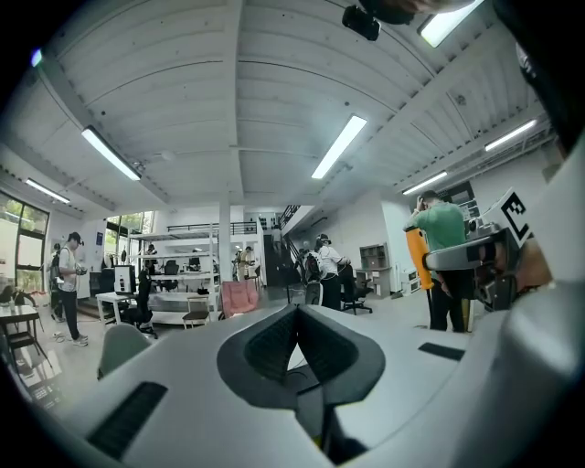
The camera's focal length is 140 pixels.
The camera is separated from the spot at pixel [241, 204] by 313 centimeters.
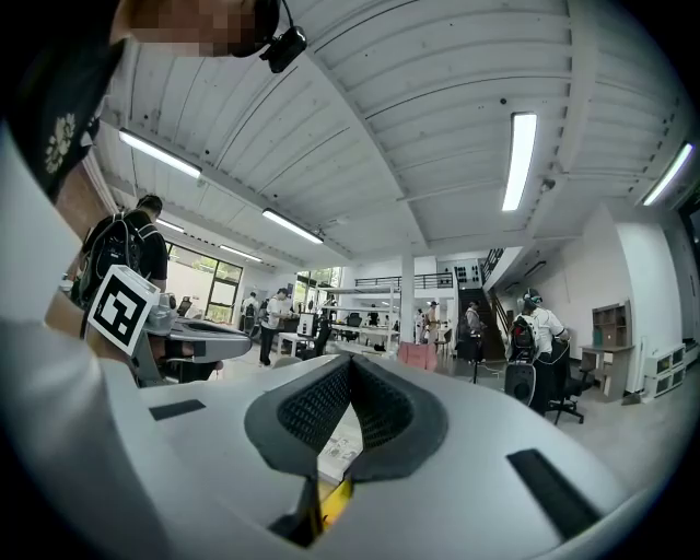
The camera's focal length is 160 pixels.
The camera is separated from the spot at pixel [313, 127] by 133 centimeters.
